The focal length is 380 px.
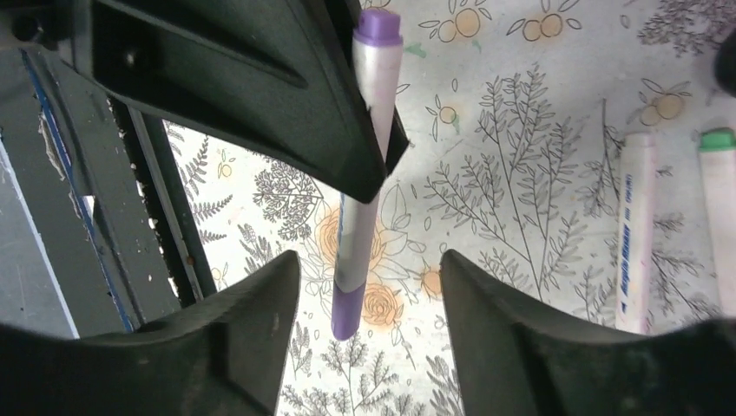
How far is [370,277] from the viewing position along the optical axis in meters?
0.220

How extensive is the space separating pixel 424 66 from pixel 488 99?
35 mm

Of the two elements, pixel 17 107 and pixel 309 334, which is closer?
pixel 309 334

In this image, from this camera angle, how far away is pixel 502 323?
80mm

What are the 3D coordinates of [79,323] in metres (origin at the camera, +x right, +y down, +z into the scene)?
(-0.243, 0.093, 0.308)

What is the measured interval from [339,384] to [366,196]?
0.587ft

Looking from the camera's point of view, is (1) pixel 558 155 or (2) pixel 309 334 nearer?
(1) pixel 558 155

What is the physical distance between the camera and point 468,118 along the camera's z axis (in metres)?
0.185

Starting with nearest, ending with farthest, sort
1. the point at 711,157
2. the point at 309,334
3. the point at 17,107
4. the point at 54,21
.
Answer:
the point at 54,21 < the point at 711,157 < the point at 309,334 < the point at 17,107

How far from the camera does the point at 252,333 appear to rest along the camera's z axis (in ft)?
0.301

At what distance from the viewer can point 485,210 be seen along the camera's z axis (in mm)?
191

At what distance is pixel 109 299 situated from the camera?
0.291m

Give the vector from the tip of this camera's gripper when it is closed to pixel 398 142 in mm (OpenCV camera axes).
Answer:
(9, -40, -34)

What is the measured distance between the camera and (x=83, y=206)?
280mm

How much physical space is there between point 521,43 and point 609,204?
0.280 ft

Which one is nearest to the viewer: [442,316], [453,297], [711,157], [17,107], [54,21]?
[54,21]

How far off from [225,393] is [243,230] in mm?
176

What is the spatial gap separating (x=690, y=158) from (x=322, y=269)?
0.190 metres

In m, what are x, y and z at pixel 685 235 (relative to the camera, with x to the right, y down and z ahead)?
(0.141, 0.010, 0.166)

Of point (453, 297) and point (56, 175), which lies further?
point (56, 175)

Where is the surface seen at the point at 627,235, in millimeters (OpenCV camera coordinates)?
(114, 10, 165)

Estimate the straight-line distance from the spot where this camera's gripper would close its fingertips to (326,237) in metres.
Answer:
0.079

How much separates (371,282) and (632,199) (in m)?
0.136

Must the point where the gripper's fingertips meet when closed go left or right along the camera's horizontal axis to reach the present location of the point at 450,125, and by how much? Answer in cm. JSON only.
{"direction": "right", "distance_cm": 4.0}

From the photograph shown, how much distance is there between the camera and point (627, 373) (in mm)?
46

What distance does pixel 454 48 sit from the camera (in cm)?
18.0

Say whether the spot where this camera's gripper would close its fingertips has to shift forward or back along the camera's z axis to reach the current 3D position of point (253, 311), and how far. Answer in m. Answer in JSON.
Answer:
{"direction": "back", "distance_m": 0.057}
